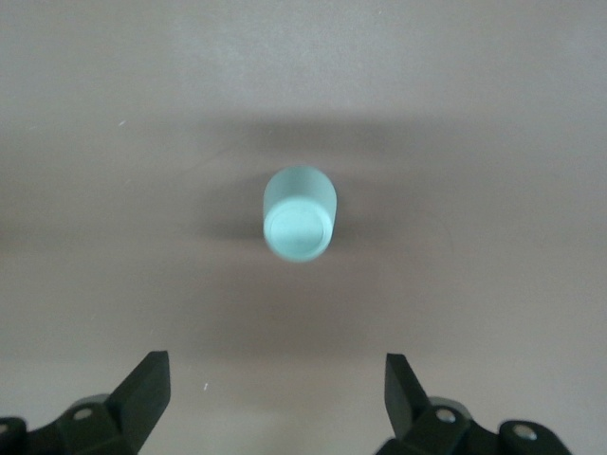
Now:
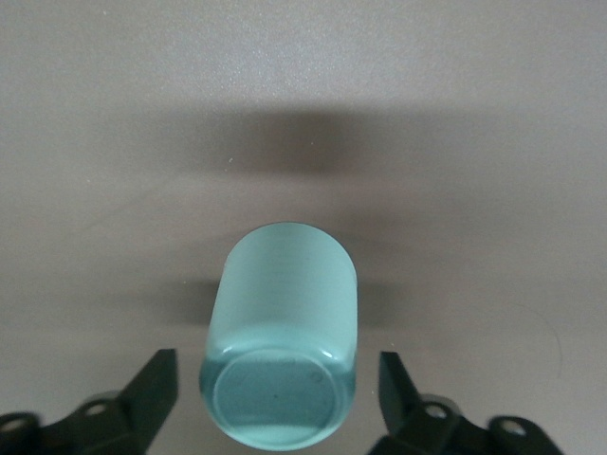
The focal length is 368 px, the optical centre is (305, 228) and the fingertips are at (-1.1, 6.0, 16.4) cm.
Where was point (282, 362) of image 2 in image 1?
[299, 213]
